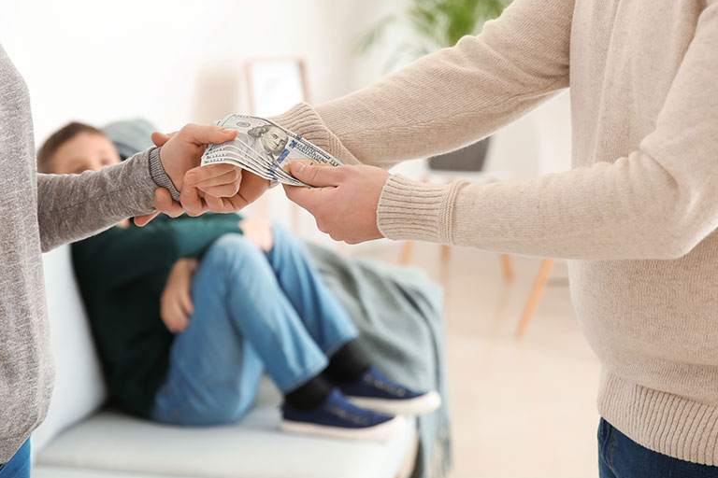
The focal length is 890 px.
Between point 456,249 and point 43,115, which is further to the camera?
point 456,249

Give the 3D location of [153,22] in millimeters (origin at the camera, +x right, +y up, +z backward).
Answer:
(-688, 726, -2985)

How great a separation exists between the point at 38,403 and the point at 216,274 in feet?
3.60

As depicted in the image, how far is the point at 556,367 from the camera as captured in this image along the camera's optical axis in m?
3.47

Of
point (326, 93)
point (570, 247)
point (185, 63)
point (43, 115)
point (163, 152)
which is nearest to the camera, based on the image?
point (570, 247)

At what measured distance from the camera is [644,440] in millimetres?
957

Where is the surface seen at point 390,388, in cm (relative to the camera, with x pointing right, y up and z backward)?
(8, -37, -220)

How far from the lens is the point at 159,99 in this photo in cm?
308

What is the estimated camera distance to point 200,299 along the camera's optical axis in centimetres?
208

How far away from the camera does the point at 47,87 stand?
8.01 ft

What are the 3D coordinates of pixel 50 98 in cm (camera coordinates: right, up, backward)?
(-86, 39, -246)

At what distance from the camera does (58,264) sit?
76.3 inches

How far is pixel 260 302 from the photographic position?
6.75ft

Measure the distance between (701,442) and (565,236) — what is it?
0.26m

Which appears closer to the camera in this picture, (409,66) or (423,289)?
(409,66)

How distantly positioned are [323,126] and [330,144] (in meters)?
0.02

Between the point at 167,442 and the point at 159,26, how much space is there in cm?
160

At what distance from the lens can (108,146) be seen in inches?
86.6

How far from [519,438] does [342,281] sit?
831 millimetres

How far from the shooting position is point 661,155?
80 centimetres

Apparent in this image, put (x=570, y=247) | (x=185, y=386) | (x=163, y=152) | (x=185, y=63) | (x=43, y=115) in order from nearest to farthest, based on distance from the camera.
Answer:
(x=570, y=247), (x=163, y=152), (x=185, y=386), (x=43, y=115), (x=185, y=63)

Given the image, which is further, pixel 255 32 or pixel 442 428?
pixel 255 32

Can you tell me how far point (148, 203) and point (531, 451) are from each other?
1948mm
